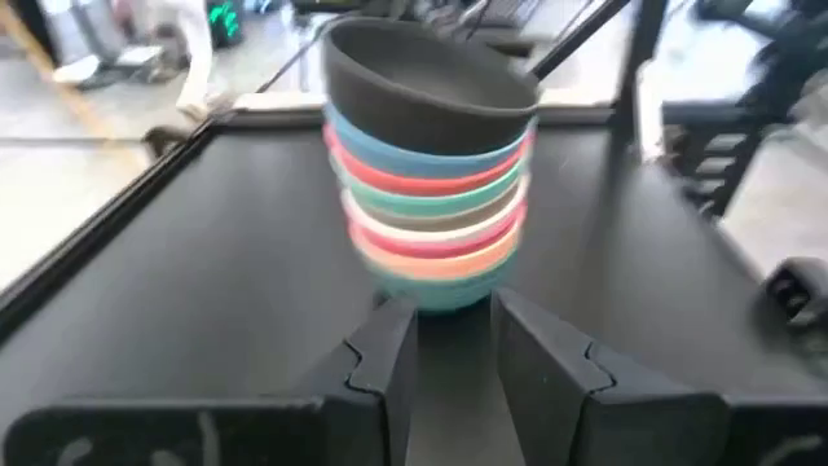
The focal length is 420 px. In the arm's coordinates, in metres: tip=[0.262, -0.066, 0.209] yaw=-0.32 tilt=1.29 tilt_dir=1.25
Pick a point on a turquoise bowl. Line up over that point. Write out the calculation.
Turquoise bowl: pixel (397, 205)
Where the gripper would land: below the picture
Offset right in the picture: about -0.025 m
Offset up in the picture: about 0.172 m
Picture right, in the arm's axes = (cos(yaw), sin(yaw)) = (cos(-0.32), sin(-0.32)) = (0.949, -0.315)
Picture up, in the arm's axes = (-sin(yaw), cos(yaw)) = (0.315, 0.949)
Move = offset right * picture right + offset up * picture up = -0.025 * (0.949, -0.315) + 0.172 * (0.315, 0.949) = (0.030, 0.171) m
Target = tip + move = (0.262, -0.066) + (0.030, 0.171) = (0.292, 0.105) m
Length of the move = sqrt(0.030^2 + 0.171^2) = 0.174 m
Lined up already (within 0.02 m)? 0.174 >= 0.02, so no
